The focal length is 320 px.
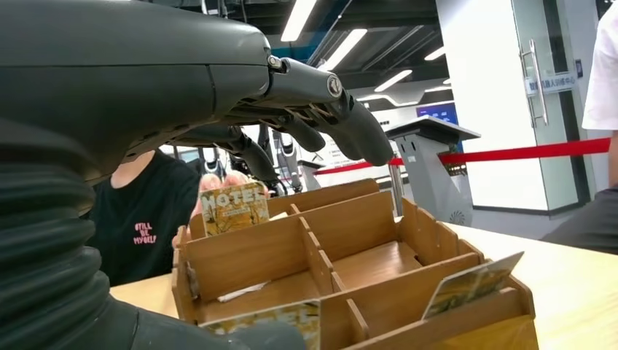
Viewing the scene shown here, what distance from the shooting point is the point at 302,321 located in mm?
153

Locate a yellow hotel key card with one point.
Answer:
(233,207)

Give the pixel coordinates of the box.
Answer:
[241, 259]
